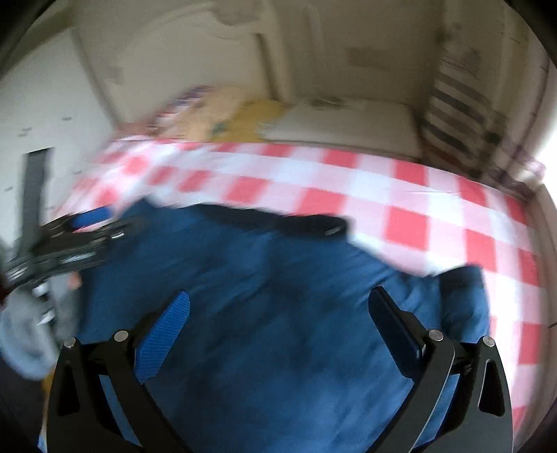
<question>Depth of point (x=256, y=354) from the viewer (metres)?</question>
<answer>It's roughly 0.122 metres from the lens.</answer>
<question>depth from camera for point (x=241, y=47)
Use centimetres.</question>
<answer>71.3 centimetres, roughly.</answer>
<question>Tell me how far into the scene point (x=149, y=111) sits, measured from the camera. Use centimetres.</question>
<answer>Its depth is about 120.8 centimetres.</answer>
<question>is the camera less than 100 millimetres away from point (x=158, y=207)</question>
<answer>nope</answer>
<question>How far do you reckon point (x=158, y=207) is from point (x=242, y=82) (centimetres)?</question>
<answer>Around 93.8 centimetres.</answer>
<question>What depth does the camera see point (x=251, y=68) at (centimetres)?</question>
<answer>That's 79.8 centimetres.</answer>
